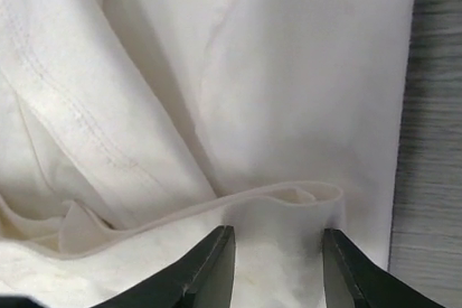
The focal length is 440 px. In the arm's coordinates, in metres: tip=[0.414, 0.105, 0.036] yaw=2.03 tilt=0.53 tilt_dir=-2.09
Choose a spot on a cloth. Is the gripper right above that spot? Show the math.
Cloth: at (147, 82)
Going straight down, the gripper lands at: (276, 236)
Offset right in the picture ≈ -0.046 m
Offset up in the picture ≈ 0.049 m
Picture right, in the arm's axes = (cos(yaw), sin(yaw)) = (cos(2.03), sin(2.03)) = (-0.443, 0.896)
Picture up, in the arm's axes = (-sin(yaw), cos(yaw)) = (-0.896, -0.443)
Move = offset right × picture right + offset up × picture up = -0.046 × (-0.443, 0.896) + 0.049 × (-0.896, -0.443) = (-0.024, -0.063) m
Target = tip + move = (0.414, 0.105) + (-0.024, -0.063) = (0.390, 0.042) m
Length of the move = √((-0.024)² + (-0.063)²) = 0.067 m
Lined up (within 0.02 m)? 0.067 ≥ 0.02, so no
